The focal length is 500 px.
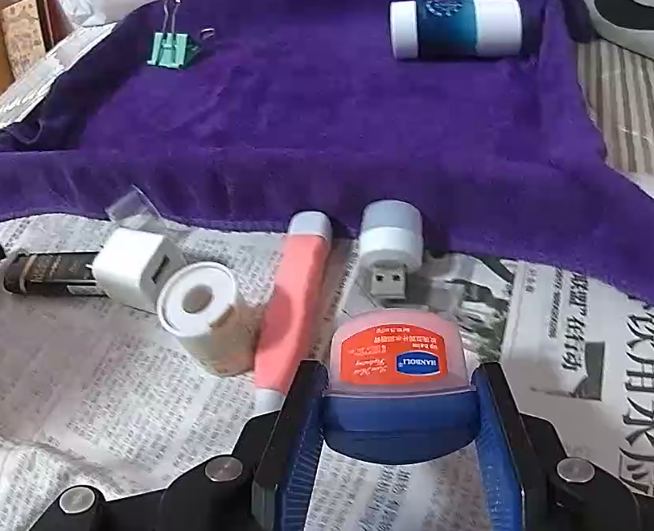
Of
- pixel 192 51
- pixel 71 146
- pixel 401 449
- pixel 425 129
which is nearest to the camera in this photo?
pixel 401 449

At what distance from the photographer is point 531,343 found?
0.158m

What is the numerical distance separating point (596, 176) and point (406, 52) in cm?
16.1

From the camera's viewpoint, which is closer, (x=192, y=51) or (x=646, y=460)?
(x=646, y=460)

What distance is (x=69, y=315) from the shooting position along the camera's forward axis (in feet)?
0.689

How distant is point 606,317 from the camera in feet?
0.511

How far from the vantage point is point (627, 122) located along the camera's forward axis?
21.9 centimetres

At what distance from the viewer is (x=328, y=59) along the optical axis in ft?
0.970

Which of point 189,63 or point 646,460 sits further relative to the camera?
point 189,63

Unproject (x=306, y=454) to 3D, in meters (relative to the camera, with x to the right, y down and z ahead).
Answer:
(-0.005, 0.036, 0.091)

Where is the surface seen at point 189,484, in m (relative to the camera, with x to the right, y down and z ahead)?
(-0.024, 0.036, 0.074)

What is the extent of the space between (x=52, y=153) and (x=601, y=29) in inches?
13.50

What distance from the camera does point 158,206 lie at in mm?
223

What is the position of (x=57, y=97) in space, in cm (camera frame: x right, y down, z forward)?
(-19.4, -11.4, 29.8)

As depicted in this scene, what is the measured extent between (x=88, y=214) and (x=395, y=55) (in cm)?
19.7

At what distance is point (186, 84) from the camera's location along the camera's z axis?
0.314 metres

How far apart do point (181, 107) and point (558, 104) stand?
221mm

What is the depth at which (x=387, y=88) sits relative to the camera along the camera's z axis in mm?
262

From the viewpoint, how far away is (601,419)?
5.28 inches

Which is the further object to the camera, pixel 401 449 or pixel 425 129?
pixel 425 129

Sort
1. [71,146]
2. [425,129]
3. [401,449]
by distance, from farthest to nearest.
[71,146] → [425,129] → [401,449]

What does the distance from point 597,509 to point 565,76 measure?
194mm
